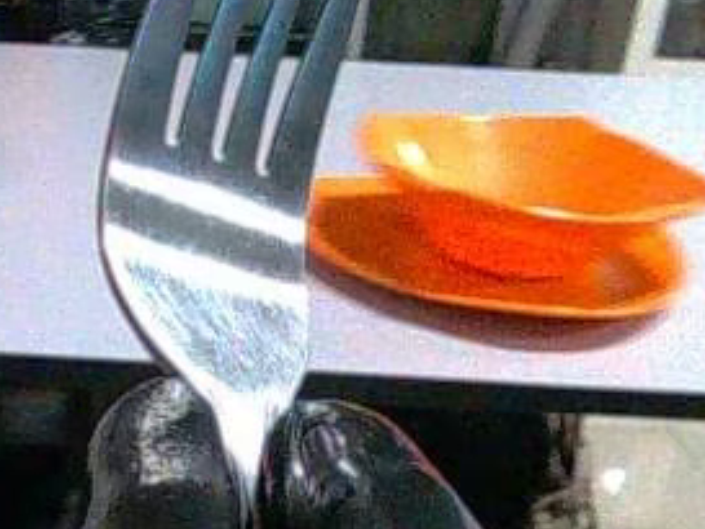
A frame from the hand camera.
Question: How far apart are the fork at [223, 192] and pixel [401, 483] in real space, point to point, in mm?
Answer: 52mm

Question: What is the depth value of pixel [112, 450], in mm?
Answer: 80mm

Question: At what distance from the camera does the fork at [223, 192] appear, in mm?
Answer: 120mm

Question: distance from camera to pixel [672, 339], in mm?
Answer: 521mm

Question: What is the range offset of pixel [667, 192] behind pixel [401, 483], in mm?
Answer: 532mm

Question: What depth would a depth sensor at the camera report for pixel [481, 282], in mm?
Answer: 547mm

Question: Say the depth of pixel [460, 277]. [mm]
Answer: 552mm

